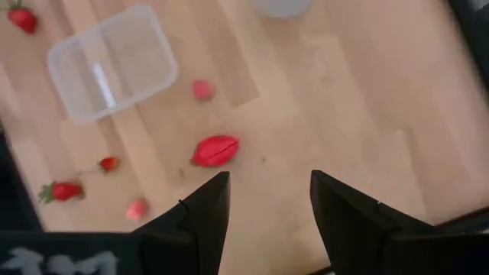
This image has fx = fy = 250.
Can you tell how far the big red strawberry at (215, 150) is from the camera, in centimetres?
34.5
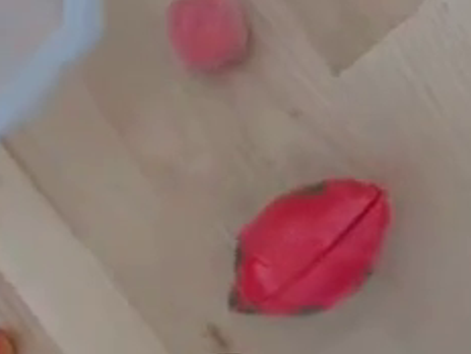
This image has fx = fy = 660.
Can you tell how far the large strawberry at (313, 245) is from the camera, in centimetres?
24.2
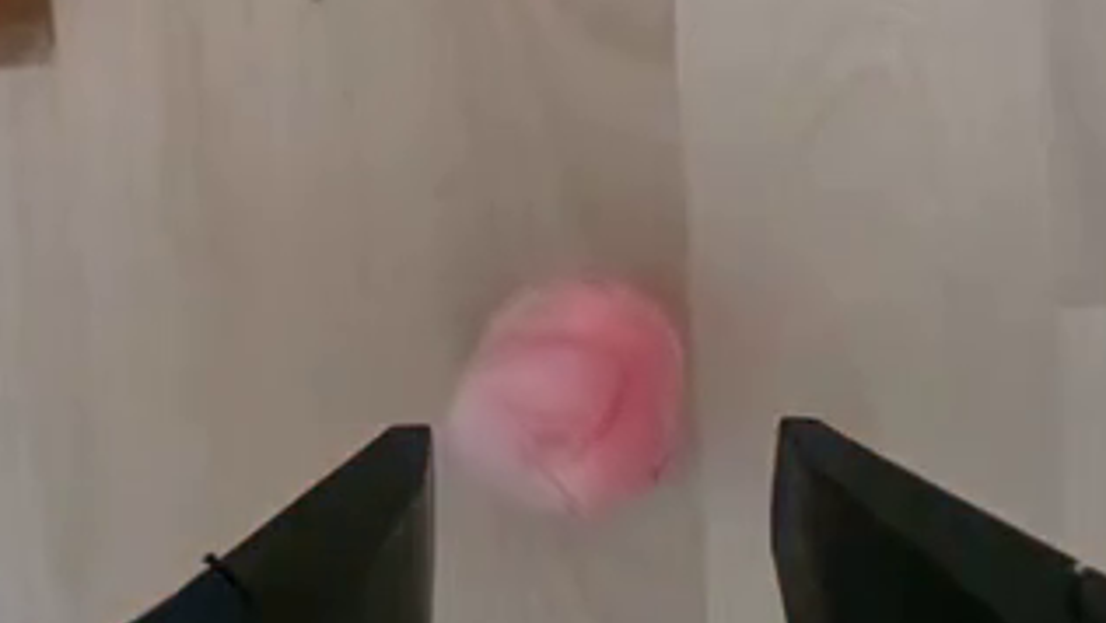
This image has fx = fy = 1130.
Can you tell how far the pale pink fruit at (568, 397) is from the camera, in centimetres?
13.9
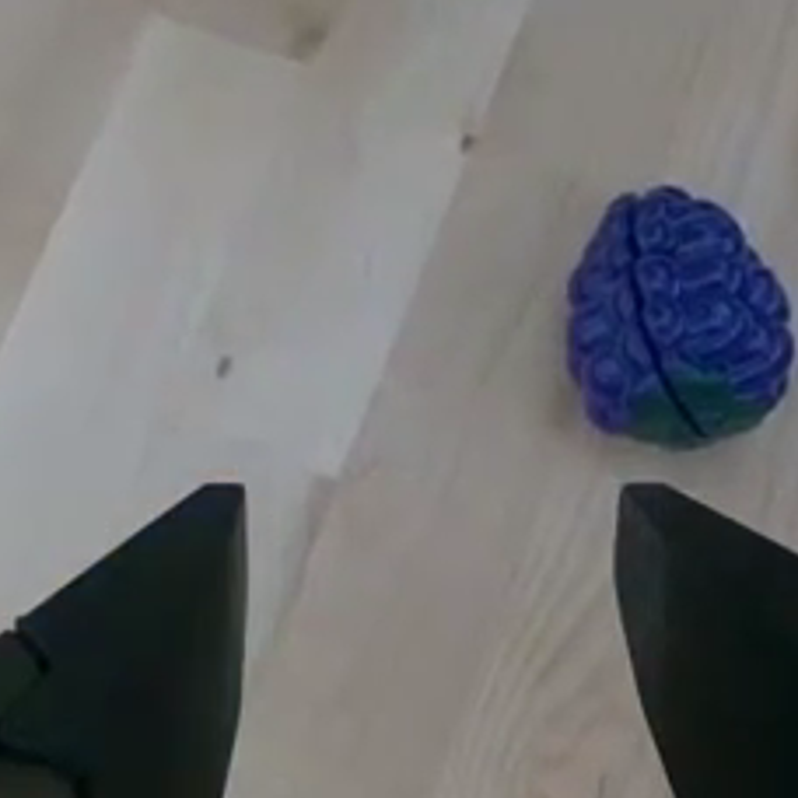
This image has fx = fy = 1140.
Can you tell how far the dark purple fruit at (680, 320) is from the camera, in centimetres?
23.5
